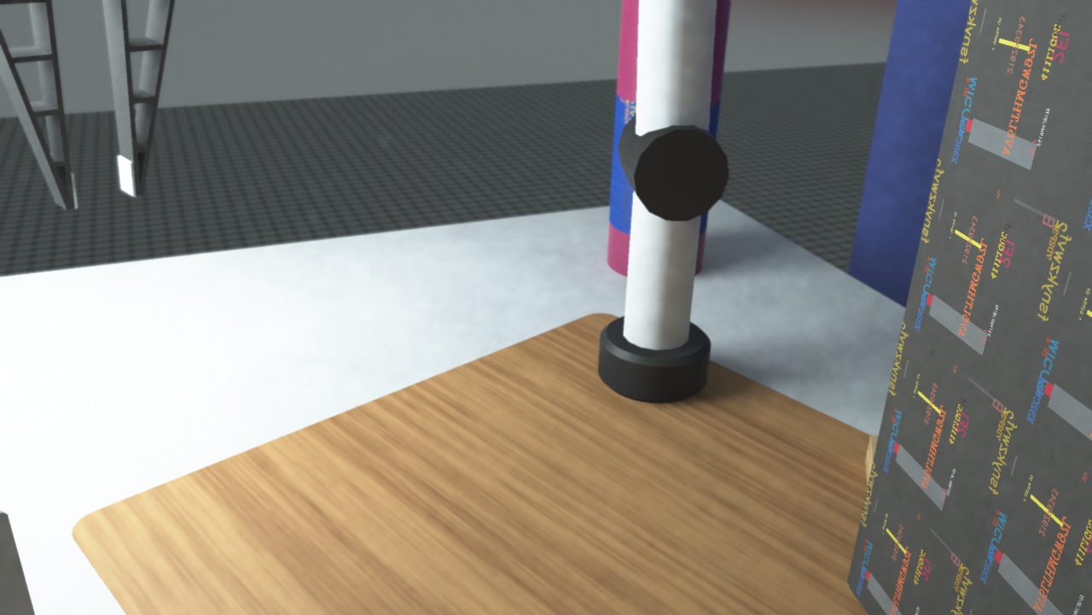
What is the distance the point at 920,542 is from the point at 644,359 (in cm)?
24.3

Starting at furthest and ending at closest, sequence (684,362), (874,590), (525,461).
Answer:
(684,362) → (525,461) → (874,590)

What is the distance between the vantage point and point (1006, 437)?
1.168 ft

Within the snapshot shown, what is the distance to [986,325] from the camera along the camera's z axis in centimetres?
36.3

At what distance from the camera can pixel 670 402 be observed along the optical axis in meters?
0.64

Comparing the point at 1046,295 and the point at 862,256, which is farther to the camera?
the point at 862,256

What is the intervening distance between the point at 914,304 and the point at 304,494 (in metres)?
0.34

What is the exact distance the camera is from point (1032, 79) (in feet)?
1.08

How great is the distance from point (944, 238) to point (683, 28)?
225 millimetres

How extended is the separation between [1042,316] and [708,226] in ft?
2.06

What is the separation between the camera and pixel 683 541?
1.680 feet

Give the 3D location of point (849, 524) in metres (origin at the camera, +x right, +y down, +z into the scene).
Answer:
(0.171, 0.122, 0.530)

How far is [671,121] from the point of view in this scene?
570mm

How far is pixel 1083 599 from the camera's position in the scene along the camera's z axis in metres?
0.32

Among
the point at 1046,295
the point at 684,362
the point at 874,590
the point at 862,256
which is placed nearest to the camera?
the point at 1046,295

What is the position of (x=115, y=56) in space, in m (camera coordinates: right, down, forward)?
(-0.256, -0.149, 0.559)

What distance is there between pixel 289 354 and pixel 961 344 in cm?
47.3

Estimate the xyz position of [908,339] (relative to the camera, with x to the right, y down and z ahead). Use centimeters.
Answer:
(16.0, 1.4, 41.6)

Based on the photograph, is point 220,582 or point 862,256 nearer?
point 220,582

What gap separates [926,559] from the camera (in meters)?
0.41

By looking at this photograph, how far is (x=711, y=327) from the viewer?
750mm

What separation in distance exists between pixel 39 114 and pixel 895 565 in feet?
1.67
